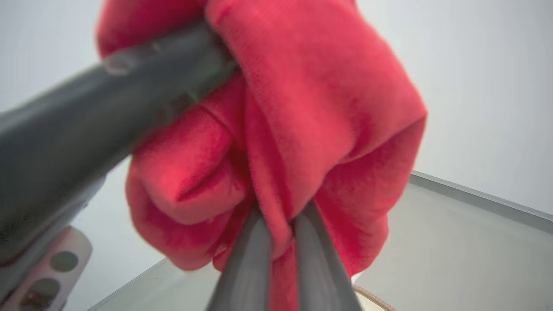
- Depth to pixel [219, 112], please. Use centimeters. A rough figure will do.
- I'd estimate 7 centimeters.
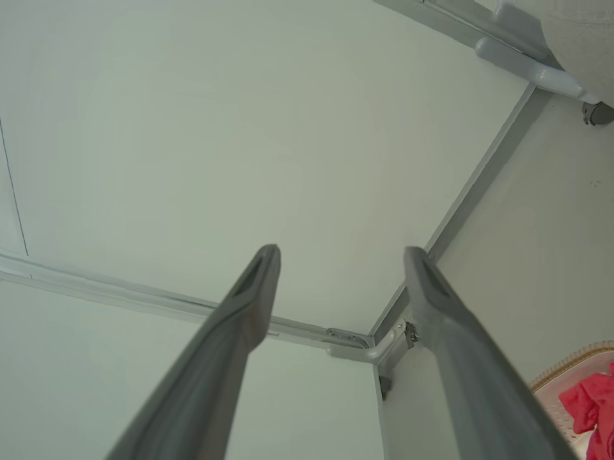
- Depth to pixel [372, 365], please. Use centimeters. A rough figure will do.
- I'd estimate 102 centimeters.
